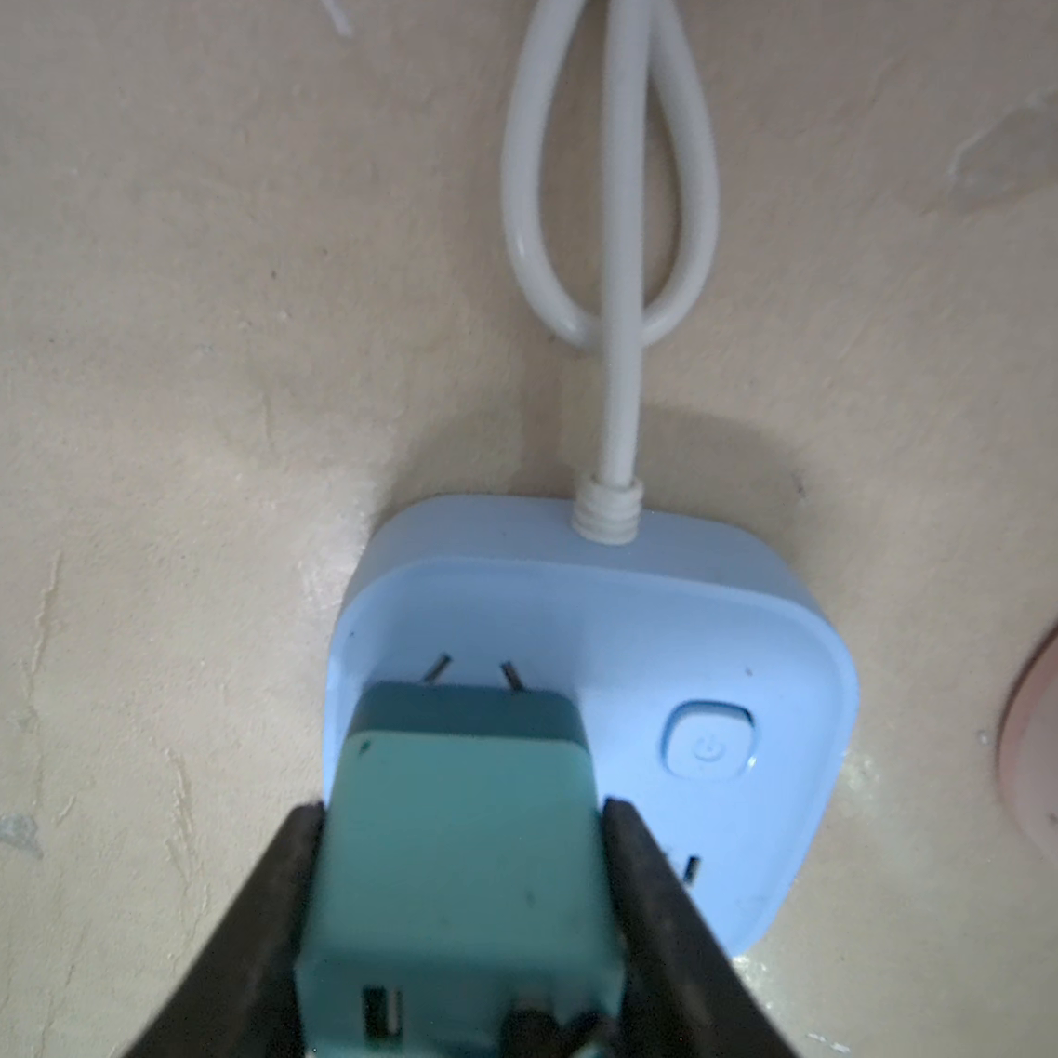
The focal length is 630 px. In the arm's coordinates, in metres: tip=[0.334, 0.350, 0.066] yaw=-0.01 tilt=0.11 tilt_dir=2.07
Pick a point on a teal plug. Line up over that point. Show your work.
Teal plug: at (458, 908)
Where the gripper would land: (460, 853)
Error right in the image ≈ 0.001 m
Error up in the image ≈ 0.012 m, after correcting for the viewing angle (in raw pixels, the point is below the landing spot)
Image right, in the arm's axes = (cos(yaw), sin(yaw)) = (cos(-0.01), sin(-0.01)) = (1.000, -0.010)
Image up, in the arm's axes = (-sin(yaw), cos(yaw)) = (0.010, 1.000)
Move = error right × image right + error up × image up = 0.001 × (1.000, -0.010) + 0.012 × (0.010, 1.000) = (0.001, 0.012) m
Target = tip + move = (0.334, 0.350) + (0.001, 0.012) = (0.335, 0.362) m
Distance to move = √(0.001² + 0.012²) = 0.012 m
Lined up to begin with (within 0.02 m)? 0.012 < 0.02, so yes
